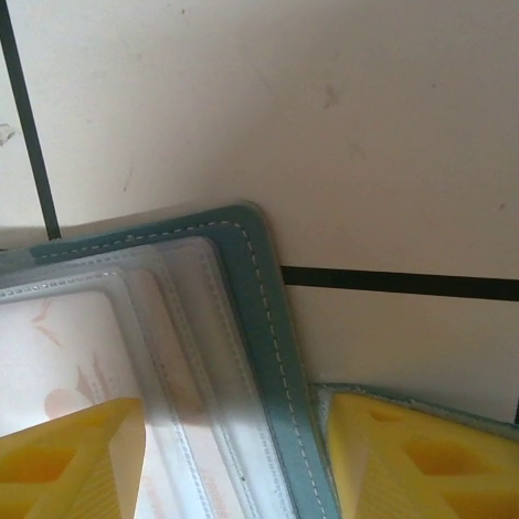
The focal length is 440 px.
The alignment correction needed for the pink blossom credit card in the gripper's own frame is fifty-four millimetres left and four millimetres up.
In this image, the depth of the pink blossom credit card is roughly one hundred one millimetres.
